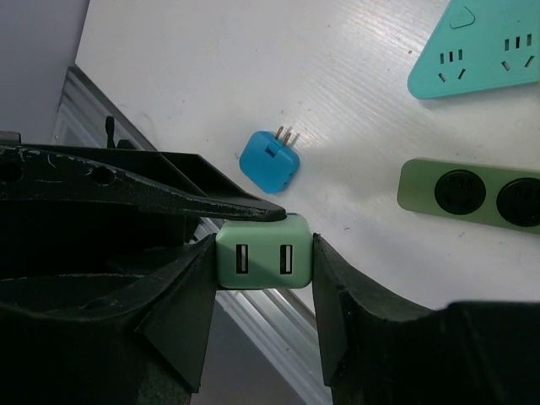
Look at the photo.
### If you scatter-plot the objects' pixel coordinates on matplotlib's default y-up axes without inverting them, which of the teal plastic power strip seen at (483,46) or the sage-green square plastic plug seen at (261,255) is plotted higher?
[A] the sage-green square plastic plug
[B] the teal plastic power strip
[A] the sage-green square plastic plug

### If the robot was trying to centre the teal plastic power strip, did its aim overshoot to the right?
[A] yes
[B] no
[B] no

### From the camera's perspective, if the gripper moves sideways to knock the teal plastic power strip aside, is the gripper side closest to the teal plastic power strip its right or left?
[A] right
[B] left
[A] right

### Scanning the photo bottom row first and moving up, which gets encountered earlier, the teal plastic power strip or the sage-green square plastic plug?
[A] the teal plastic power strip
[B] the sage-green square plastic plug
[B] the sage-green square plastic plug

